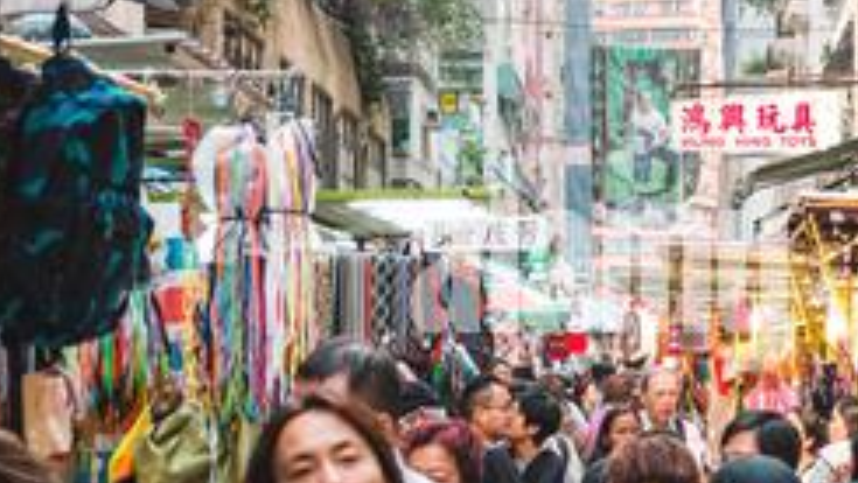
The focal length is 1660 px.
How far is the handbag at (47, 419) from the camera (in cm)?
478.5
